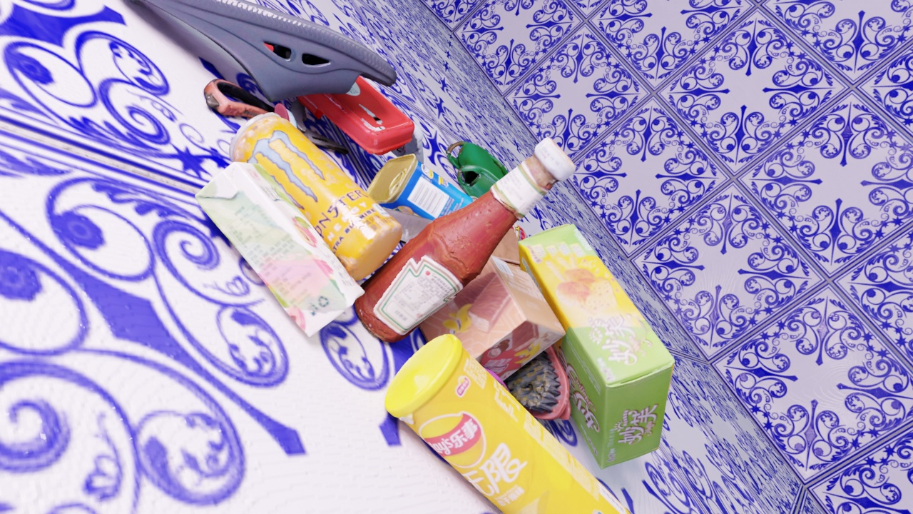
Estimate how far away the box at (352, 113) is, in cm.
76.6
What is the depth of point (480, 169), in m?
1.14
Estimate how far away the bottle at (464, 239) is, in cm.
51.8
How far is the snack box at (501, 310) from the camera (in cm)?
61.8
